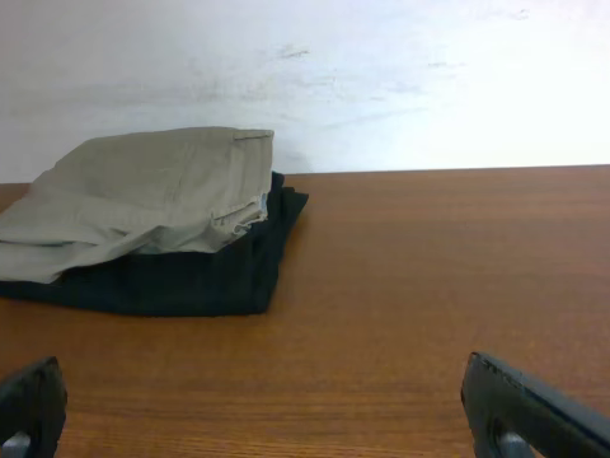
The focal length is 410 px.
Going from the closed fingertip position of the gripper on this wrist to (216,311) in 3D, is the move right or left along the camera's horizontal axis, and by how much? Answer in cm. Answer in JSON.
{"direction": "left", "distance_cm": 6.6}

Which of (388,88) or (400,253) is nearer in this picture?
(400,253)

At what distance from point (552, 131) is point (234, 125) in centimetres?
44.1

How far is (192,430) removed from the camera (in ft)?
0.868

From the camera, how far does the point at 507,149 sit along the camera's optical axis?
60.8cm

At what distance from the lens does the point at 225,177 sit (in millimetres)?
464

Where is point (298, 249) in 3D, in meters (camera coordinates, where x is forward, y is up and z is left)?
(0.450, -0.023, 0.009)

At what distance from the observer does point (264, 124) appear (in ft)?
1.948

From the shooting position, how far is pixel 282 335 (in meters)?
0.339

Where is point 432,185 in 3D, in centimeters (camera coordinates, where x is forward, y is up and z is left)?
(57.8, 6.0, -17.2)

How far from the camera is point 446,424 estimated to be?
270 mm

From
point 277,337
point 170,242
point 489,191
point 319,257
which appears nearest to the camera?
point 277,337

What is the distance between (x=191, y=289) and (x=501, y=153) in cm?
48.5

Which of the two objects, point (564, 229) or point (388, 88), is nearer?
point (564, 229)

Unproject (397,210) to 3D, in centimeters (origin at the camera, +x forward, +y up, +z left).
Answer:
(52.0, 2.3, -11.2)

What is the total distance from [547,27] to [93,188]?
0.571 m

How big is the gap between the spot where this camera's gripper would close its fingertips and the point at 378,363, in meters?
0.237

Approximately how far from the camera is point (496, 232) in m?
0.469

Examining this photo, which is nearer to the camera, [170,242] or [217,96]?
[170,242]

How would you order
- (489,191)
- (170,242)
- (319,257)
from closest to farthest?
(170,242)
(319,257)
(489,191)

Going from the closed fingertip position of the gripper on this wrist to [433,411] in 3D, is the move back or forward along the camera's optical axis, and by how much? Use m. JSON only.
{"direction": "forward", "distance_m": 0.184}

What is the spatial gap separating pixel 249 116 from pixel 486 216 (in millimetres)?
336

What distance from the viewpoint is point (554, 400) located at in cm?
7.3

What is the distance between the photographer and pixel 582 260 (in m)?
0.421

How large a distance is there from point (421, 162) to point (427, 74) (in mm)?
123

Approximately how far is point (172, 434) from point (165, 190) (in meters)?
0.259

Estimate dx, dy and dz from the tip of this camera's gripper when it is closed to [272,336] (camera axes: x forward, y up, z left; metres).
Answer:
(0.243, -0.054, 0.017)
